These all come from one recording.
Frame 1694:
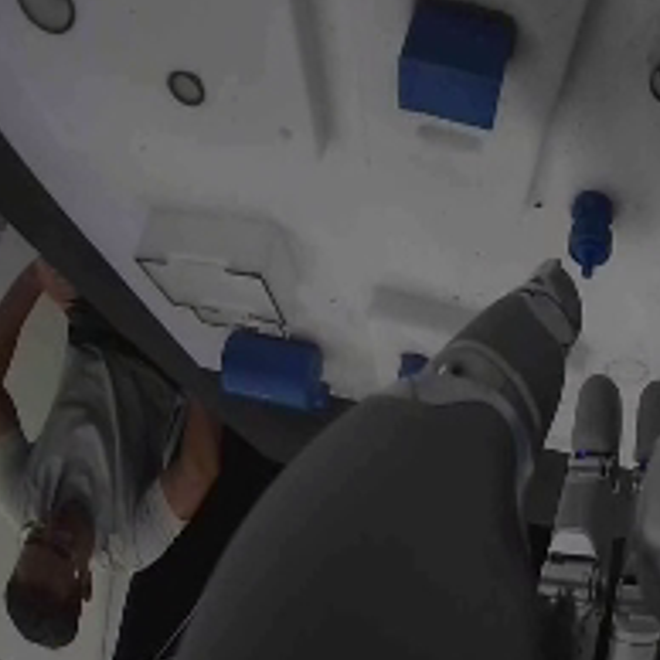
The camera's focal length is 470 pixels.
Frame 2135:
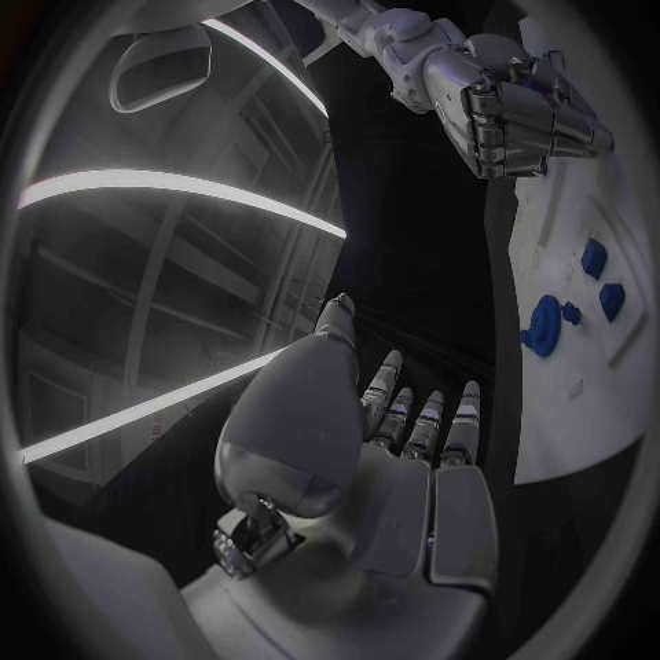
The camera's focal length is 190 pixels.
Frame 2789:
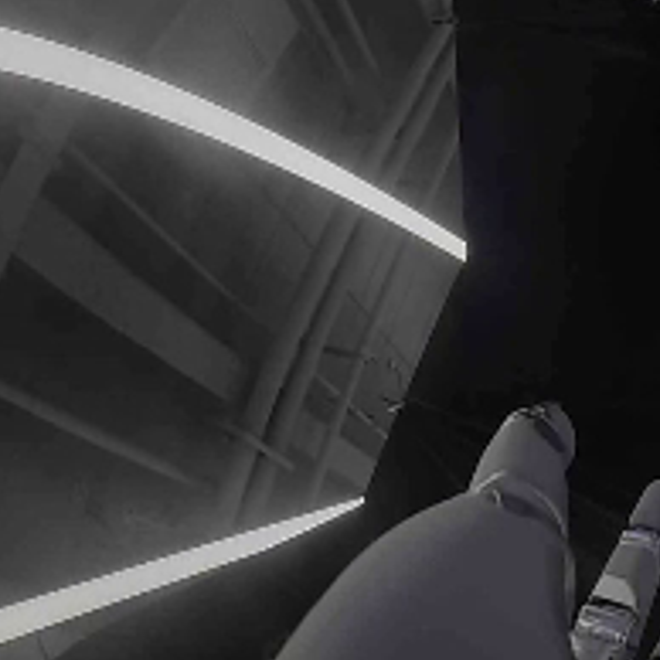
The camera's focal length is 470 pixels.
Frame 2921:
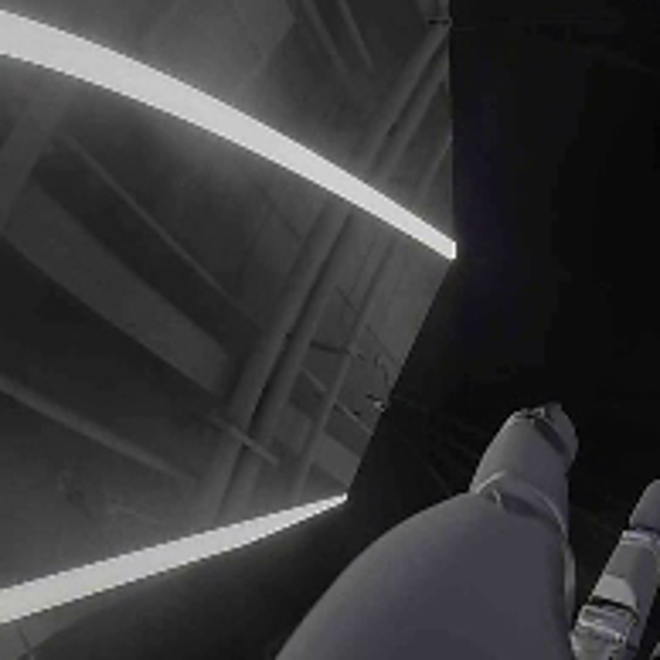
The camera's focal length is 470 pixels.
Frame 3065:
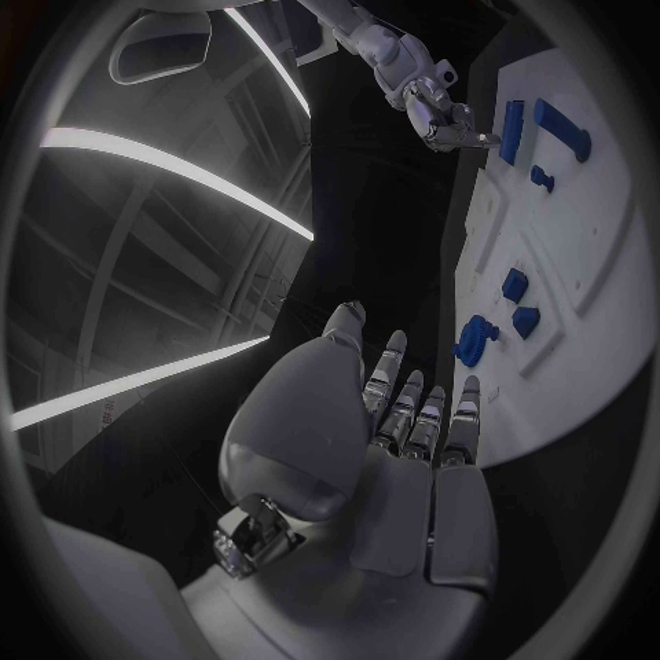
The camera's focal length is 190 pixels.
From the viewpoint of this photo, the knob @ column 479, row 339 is 178 millimetres away.
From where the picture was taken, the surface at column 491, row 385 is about 145 millimetres away.
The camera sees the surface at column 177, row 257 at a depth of 1740 millimetres.
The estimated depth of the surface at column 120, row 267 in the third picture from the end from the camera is 2370 millimetres.
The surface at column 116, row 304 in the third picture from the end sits 2378 millimetres from the camera.
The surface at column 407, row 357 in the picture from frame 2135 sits 1009 millimetres from the camera.
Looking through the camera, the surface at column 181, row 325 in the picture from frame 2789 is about 2616 millimetres away.
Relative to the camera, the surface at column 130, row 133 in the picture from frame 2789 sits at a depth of 2364 millimetres.
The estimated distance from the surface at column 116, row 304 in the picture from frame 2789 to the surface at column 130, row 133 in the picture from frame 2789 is 676 millimetres.
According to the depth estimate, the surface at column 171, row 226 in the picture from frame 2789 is 2556 millimetres from the camera.
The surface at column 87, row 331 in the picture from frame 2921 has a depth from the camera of 2360 millimetres.
